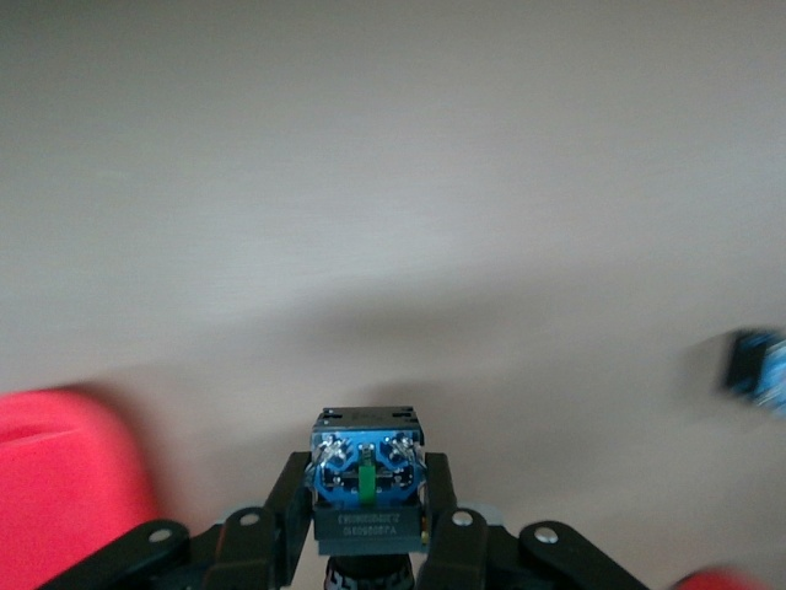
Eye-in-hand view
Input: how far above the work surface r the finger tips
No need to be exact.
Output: 7 cm
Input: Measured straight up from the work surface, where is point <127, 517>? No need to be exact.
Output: 3 cm
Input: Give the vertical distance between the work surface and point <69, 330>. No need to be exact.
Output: 0 cm
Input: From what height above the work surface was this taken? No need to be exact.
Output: 23 cm
